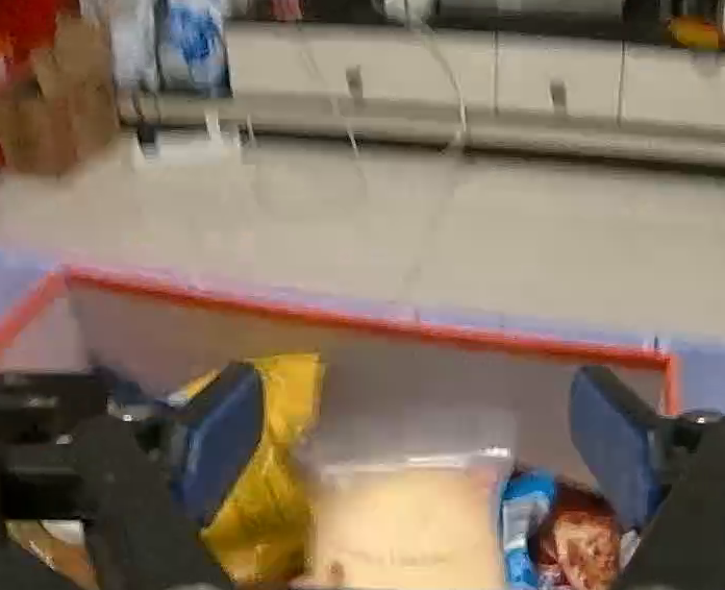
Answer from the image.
### what's the gap in depth from the point at (290, 456) to the point at (53, 66)
(in metres)
1.22 metres

### Which of the point at (525, 573) and the point at (244, 81) is at the greater distance from the camera?
the point at (244, 81)

### How far is the point at (596, 254) from the point at (290, 456)? (in metres)
1.07 metres

### Give the depth of the point at (603, 278) relative to the camera. (in metres)
1.21 metres

### Estimate how far from the lens the point at (596, 254) is. (in metres)
1.26 metres

